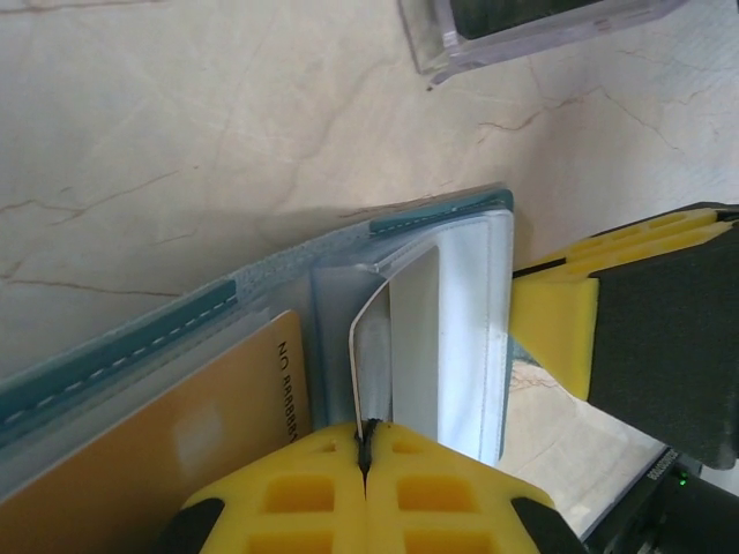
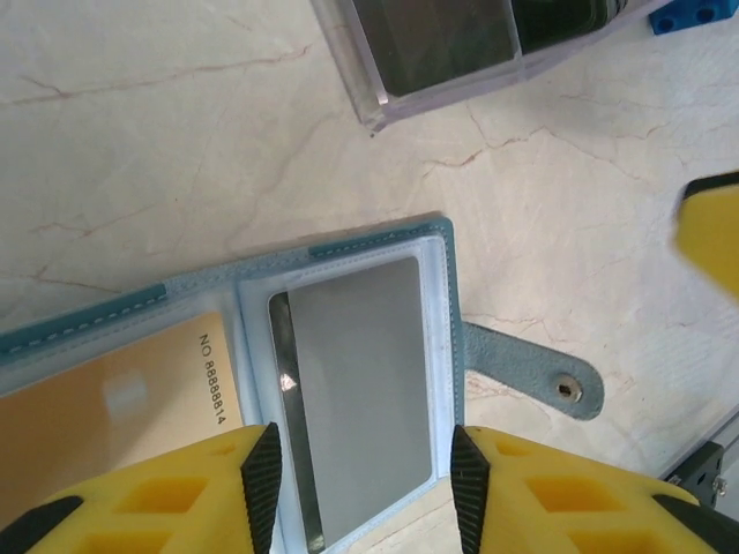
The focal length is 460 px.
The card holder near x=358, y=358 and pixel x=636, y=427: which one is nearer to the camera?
The card holder near x=358, y=358.

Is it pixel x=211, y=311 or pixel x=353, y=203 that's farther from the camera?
Pixel x=353, y=203.

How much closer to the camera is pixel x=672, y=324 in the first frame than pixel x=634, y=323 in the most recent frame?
161 mm.

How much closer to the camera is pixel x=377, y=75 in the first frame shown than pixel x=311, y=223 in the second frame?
31 mm.

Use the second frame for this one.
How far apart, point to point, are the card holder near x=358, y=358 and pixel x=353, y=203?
48 mm.

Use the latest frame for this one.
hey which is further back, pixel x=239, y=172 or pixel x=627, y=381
Pixel x=627, y=381.

